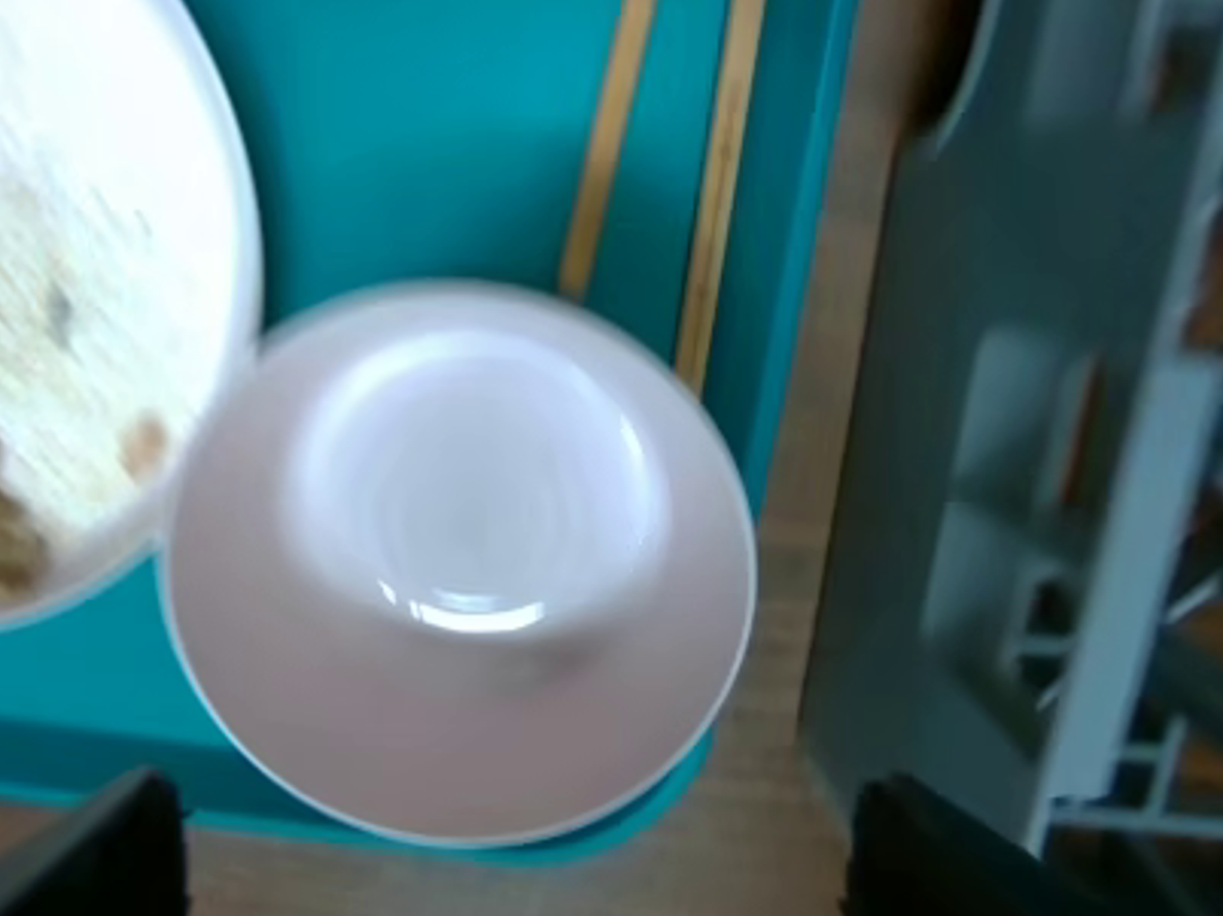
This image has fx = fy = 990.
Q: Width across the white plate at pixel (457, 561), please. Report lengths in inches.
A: 4.6 in
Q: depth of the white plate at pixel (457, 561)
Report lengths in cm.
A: 24.0 cm
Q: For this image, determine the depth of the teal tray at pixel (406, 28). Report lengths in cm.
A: 21.5 cm
